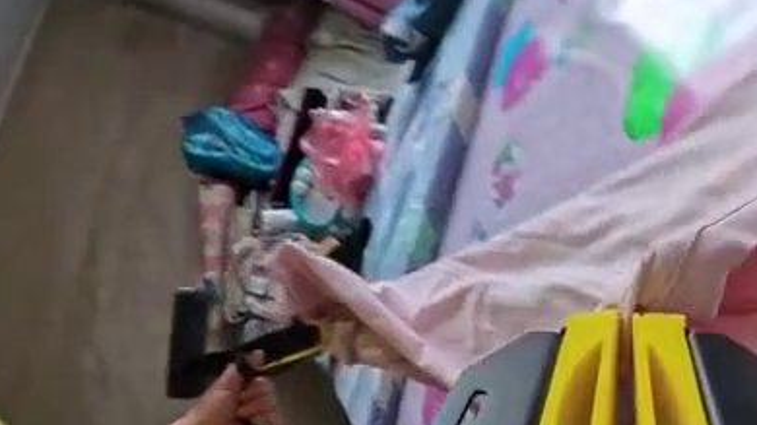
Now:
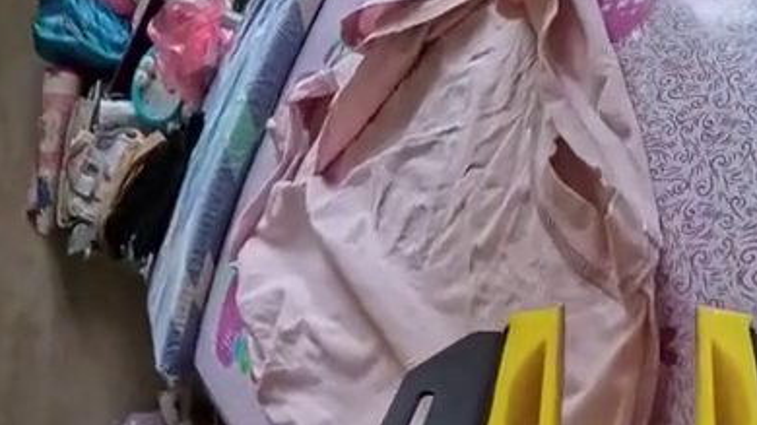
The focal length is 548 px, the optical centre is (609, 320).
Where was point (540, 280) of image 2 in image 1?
hidden
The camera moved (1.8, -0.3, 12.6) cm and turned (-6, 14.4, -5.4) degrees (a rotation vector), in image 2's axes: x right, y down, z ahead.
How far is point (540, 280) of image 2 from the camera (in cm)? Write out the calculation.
In image 1: hidden, so can't triangulate
Depth ≈ 24.9 cm
